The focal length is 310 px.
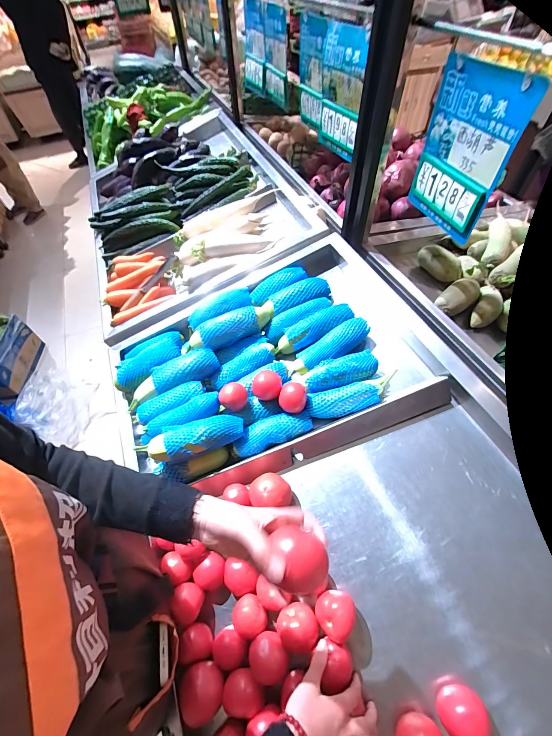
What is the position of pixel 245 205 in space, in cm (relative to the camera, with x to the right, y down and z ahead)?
(-11.1, -55.6, 112.7)

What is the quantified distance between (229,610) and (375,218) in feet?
4.002

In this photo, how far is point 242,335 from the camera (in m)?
0.811

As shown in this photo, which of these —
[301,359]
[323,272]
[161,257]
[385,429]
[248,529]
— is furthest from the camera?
[161,257]

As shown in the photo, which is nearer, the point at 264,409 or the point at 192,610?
the point at 192,610

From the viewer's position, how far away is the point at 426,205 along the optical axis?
0.762 m

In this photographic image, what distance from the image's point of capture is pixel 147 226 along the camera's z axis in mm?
1223

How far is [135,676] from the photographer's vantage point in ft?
1.065

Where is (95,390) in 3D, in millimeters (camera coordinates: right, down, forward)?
(-1148, 164, 1879)

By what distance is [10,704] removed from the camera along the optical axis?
0.146 m

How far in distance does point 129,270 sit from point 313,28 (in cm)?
90.0

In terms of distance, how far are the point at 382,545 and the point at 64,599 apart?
51.9 centimetres

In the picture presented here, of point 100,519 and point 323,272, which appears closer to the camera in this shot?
point 100,519

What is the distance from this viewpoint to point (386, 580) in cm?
52.0

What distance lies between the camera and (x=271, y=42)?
1278 millimetres

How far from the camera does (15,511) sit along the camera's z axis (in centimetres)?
20.7

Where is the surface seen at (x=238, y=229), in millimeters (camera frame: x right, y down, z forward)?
(-133, -453, 1078)

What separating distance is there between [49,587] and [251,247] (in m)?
0.985

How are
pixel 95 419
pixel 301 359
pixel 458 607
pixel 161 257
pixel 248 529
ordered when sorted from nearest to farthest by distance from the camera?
pixel 248 529
pixel 458 607
pixel 301 359
pixel 161 257
pixel 95 419

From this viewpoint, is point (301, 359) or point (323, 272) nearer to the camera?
point (301, 359)

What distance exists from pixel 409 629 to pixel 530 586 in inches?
7.88

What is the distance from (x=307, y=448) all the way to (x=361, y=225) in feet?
2.396

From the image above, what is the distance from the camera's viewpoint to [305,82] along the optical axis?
111.1 cm
